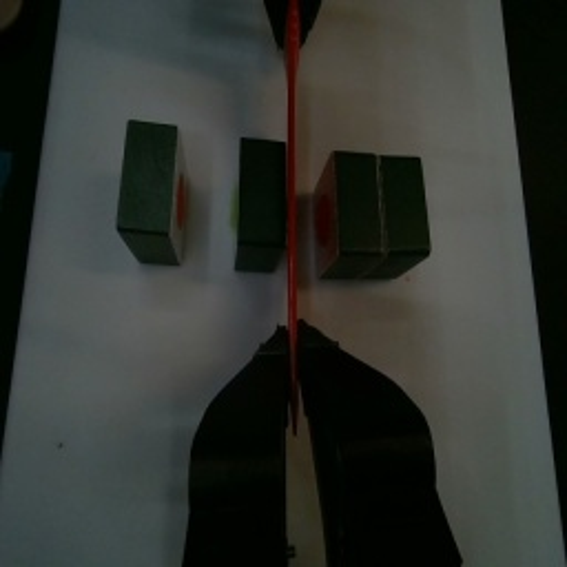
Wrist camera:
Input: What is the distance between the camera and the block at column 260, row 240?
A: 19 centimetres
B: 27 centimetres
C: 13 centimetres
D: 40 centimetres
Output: C: 13 centimetres
